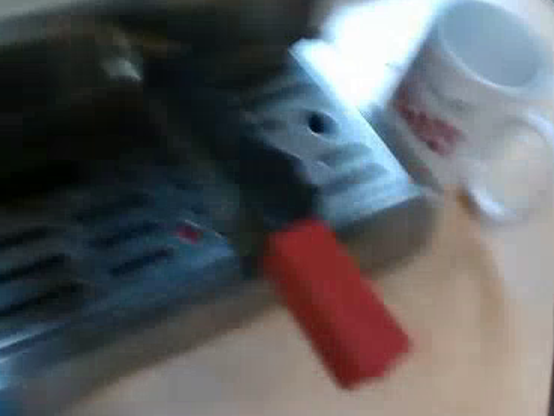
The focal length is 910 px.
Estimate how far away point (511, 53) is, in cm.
56.9
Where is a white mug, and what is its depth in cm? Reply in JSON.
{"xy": [473, 83], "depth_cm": 51.0}
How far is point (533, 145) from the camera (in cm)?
62.9
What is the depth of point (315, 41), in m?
0.55
